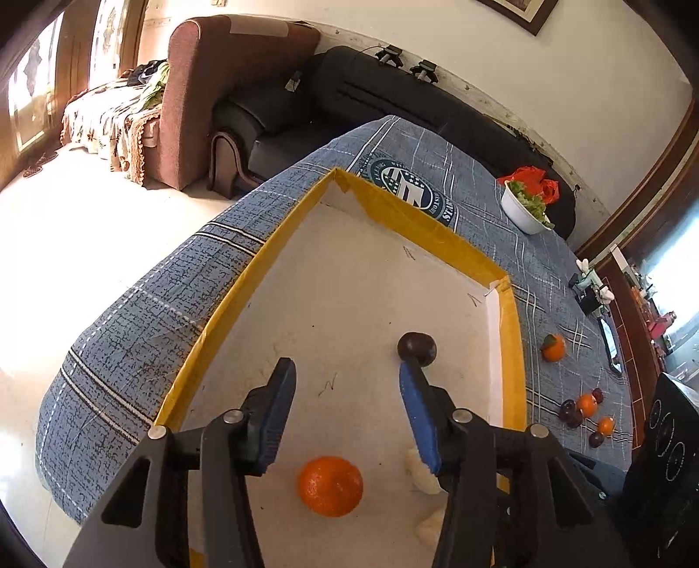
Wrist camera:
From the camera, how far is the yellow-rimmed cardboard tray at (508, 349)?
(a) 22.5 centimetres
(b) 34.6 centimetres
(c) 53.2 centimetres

a

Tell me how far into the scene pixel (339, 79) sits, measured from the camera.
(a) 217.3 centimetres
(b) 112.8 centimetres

b

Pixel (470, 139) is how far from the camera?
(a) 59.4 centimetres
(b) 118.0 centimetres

b

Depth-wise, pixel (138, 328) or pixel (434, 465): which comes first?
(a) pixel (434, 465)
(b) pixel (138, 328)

a

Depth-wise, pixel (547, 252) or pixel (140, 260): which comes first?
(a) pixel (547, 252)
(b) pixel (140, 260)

a

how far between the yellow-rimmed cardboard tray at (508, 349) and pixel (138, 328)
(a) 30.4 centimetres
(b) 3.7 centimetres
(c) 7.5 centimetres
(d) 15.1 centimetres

a

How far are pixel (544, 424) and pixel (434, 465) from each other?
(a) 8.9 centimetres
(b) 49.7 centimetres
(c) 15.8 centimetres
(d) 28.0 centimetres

d

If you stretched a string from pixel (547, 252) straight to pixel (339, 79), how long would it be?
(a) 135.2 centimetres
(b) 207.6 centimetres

a

